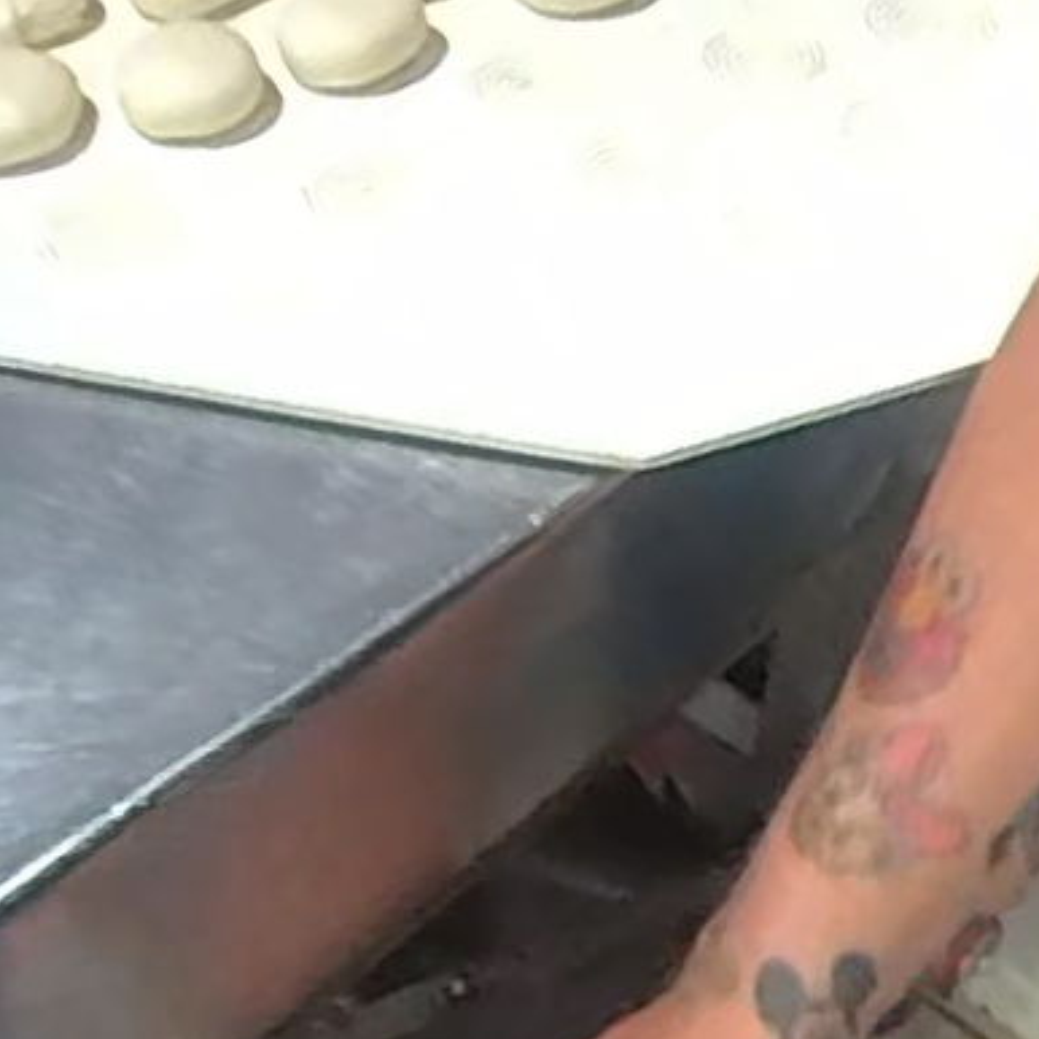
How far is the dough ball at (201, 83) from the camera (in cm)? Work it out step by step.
Edges: (114, 82), (267, 82)
Real size: about 5.1 cm
Size in the image = 267 - 114 = 153 px
Focal length: about 1670 px
Distance from the camera = focal length * real size / size in the image = 1670 * 5.1 / 153 = 55.7 cm
